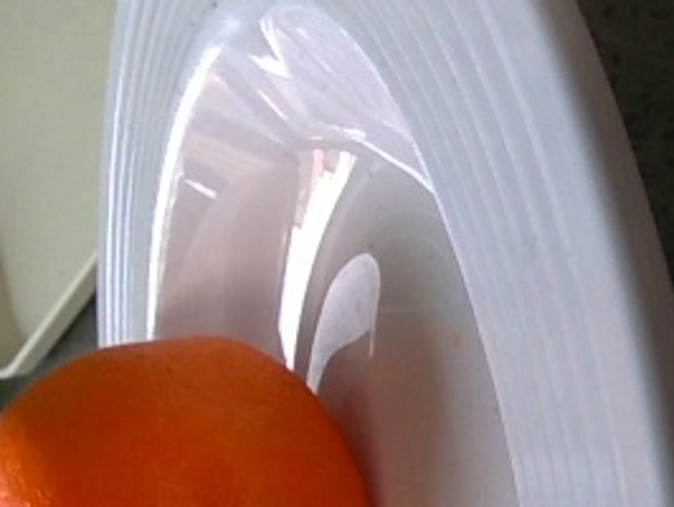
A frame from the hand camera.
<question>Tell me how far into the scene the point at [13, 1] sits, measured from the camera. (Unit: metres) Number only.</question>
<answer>0.439</answer>
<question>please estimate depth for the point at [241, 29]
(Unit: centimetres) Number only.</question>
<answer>16.0</answer>
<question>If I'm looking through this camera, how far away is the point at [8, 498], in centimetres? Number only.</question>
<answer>15.5</answer>
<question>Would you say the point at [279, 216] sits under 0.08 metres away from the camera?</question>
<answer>no</answer>
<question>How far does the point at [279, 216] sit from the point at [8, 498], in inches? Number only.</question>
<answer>2.6</answer>
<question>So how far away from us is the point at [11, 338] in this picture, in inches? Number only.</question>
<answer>16.4</answer>
